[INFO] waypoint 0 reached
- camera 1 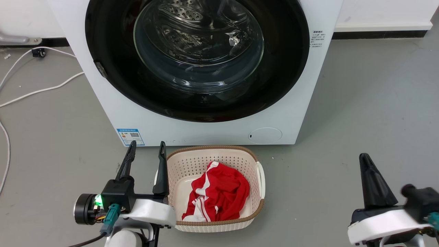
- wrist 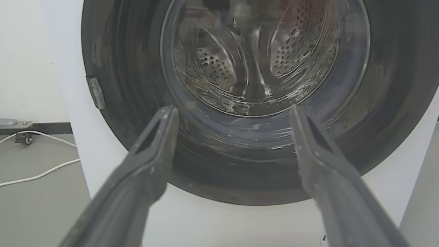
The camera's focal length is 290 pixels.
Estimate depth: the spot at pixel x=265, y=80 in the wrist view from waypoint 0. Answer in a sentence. The camera is separated from the spot at pixel x=265, y=80 in the wrist view from waypoint 0 by 48.0 cm.
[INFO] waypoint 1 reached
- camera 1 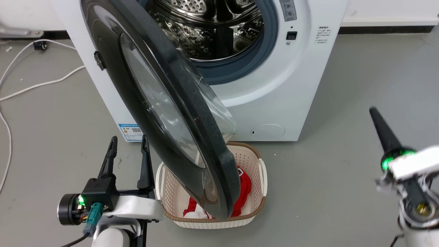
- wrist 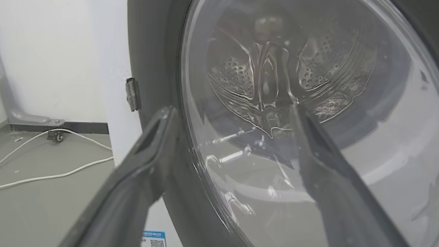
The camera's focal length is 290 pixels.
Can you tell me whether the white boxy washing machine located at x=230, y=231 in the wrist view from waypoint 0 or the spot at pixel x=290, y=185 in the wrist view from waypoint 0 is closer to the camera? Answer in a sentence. The nearer to the camera, of the white boxy washing machine located at x=230, y=231 in the wrist view from waypoint 0 and the spot at pixel x=290, y=185 in the wrist view from waypoint 0, is the spot at pixel x=290, y=185 in the wrist view from waypoint 0.
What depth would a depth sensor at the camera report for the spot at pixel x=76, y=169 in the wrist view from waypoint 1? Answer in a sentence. The spot at pixel x=76, y=169 in the wrist view from waypoint 1 is at a depth of 101.3 cm.
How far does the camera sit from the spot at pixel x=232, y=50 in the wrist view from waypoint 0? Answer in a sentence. The spot at pixel x=232, y=50 in the wrist view from waypoint 0 is at a depth of 45.3 cm.
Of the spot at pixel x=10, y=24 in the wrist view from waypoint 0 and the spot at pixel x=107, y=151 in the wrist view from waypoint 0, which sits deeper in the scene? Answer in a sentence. Comparing how far the spot at pixel x=10, y=24 in the wrist view from waypoint 0 and the spot at pixel x=107, y=151 in the wrist view from waypoint 0 are from the camera, the farther is the spot at pixel x=10, y=24 in the wrist view from waypoint 0.
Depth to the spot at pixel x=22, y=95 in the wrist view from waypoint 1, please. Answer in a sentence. The camera is separated from the spot at pixel x=22, y=95 in the wrist view from waypoint 1 by 115.4 cm.
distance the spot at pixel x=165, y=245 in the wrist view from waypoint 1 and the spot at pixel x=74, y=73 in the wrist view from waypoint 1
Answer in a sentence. A straight line from the spot at pixel x=165, y=245 in the wrist view from waypoint 1 to the spot at pixel x=74, y=73 in the wrist view from waypoint 1 would be 76.9 cm long.
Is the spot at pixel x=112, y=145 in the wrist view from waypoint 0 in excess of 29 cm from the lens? Yes.
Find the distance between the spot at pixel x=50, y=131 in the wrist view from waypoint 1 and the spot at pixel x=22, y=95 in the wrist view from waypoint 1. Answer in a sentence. The vector from the spot at pixel x=50, y=131 in the wrist view from waypoint 1 to the spot at pixel x=22, y=95 in the wrist view from waypoint 1 has a length of 18.1 cm.
